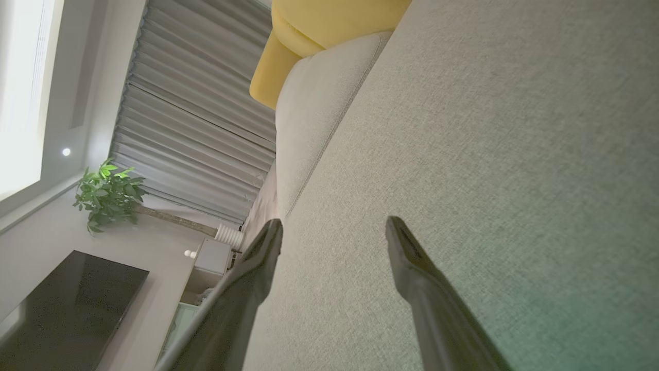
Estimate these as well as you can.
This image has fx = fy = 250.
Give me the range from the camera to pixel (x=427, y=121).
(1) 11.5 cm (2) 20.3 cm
2
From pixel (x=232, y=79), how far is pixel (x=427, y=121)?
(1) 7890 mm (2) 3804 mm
2
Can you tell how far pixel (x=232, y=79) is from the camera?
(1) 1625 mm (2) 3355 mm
2
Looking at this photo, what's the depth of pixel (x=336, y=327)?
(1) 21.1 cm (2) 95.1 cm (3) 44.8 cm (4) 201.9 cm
1
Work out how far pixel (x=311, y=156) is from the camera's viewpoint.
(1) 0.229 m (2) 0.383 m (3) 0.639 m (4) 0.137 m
3
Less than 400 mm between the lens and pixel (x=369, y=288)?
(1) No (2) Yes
2
